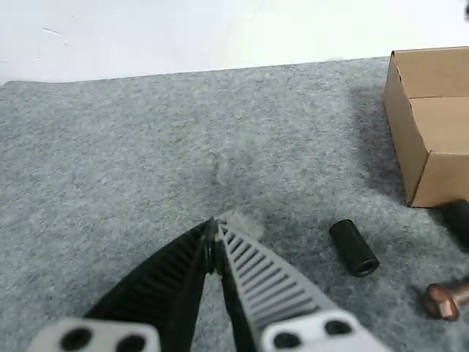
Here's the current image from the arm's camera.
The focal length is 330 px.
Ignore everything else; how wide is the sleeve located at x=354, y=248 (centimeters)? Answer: Probably around 1.9 centimeters.
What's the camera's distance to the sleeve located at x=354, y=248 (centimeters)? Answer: Looks like 20.4 centimeters.
